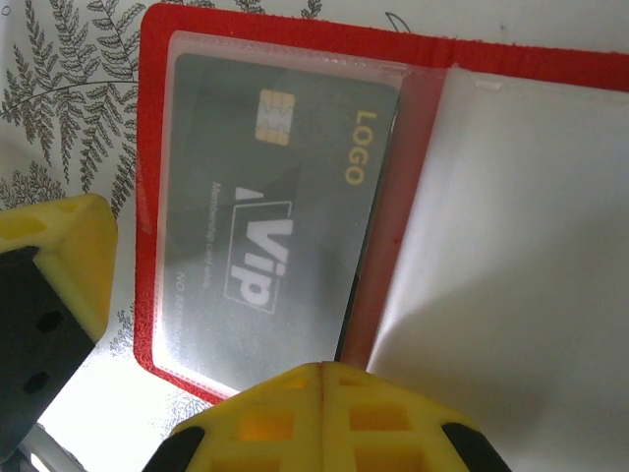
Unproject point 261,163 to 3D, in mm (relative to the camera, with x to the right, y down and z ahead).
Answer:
(-14, -18, 95)

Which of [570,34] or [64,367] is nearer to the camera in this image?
[570,34]

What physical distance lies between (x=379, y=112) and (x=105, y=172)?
4.17 inches

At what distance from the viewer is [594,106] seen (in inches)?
2.56

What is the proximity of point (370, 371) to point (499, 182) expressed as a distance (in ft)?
0.177

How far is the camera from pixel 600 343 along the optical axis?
0.072 meters

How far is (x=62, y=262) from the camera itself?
3.55 inches

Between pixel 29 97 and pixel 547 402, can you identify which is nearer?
pixel 547 402

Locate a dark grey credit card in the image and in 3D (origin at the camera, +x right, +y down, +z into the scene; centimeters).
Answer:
(285, 226), at (-0.8, -0.2, 9.6)

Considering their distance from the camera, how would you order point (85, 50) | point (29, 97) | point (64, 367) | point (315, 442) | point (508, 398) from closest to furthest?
point (315, 442), point (508, 398), point (64, 367), point (85, 50), point (29, 97)

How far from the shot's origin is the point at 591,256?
6.9 cm

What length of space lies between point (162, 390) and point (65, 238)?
3.11 inches

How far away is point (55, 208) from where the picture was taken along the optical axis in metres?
0.104

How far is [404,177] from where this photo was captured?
0.266ft

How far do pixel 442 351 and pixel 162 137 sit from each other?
0.093m

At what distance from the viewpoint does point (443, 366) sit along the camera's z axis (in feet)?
0.283

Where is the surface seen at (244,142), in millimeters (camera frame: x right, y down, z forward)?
(-18, -23, 96)

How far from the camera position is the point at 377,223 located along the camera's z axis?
0.280 ft
